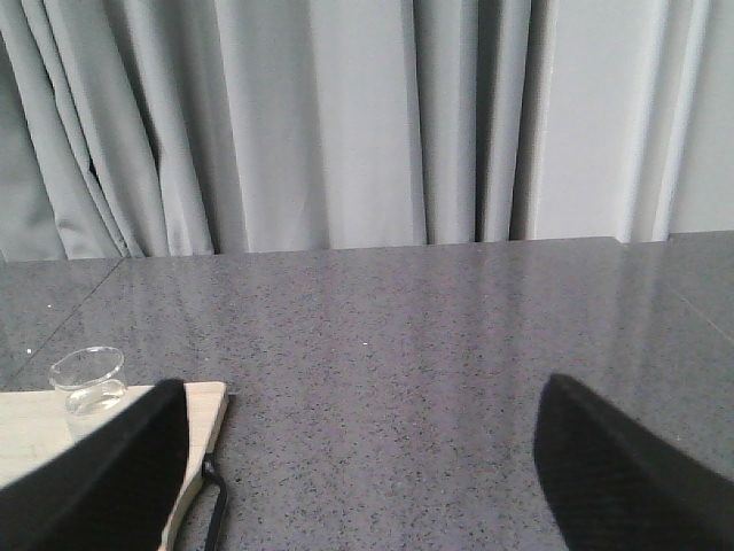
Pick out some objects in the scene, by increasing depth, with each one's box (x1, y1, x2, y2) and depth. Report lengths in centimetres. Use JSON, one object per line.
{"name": "clear glass cup", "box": [49, 347, 127, 418], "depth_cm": 38.8}
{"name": "black strap", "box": [202, 453, 228, 551], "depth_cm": 39.1}
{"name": "wooden board", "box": [0, 382, 227, 551], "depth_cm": 43.4}
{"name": "gray curtain", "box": [0, 0, 530, 261], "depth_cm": 71.0}

